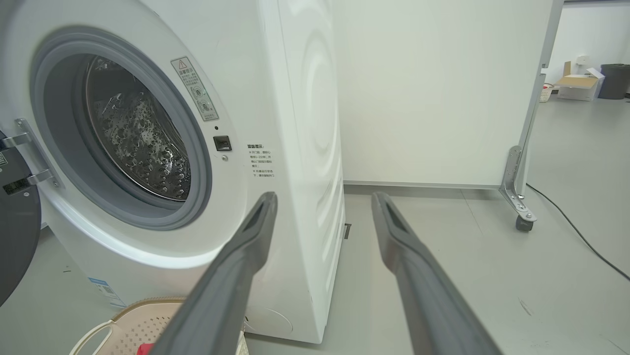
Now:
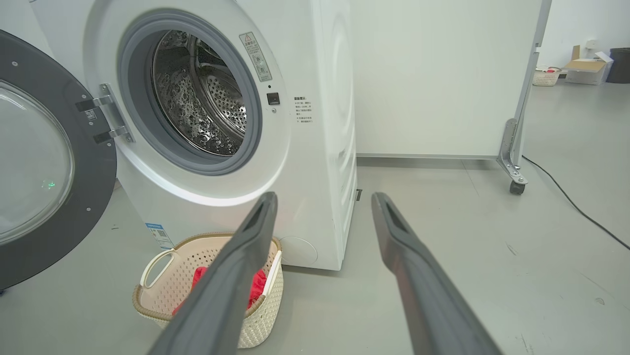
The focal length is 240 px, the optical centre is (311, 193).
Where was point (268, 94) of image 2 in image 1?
[216, 138]
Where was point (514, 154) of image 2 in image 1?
[518, 183]
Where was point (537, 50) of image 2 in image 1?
[543, 71]
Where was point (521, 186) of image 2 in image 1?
[529, 223]
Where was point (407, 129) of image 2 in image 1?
[400, 156]
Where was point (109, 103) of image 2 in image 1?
[27, 142]
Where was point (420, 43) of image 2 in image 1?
[413, 63]
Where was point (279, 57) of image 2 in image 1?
[224, 92]
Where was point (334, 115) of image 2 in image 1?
[309, 158]
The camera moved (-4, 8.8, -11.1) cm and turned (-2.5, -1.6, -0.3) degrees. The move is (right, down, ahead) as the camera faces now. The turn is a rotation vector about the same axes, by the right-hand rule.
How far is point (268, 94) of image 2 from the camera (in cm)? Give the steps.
Same point in image 1: (216, 138)
Lens distortion: small
With the camera's turn undone = (216, 138) rotated by (2.5, 1.6, 0.3) degrees = (223, 127)
Shift in x = 223 - 268 = -45 px
Pixels from centre = 223 - 311 = -88 px
Depth = (focal length · move right - pixels from centre · move ahead) / shift = (240 · (-4) - (-88) · (-11.1)) / (-45) = (-960 - 976.8) / (-45) = -1936.8 / (-45) = 43.0 cm
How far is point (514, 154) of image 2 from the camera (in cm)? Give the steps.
Same point in image 1: (518, 183)
Lens distortion: too large to triangulate
Depth by eye ≈ 91.0 cm
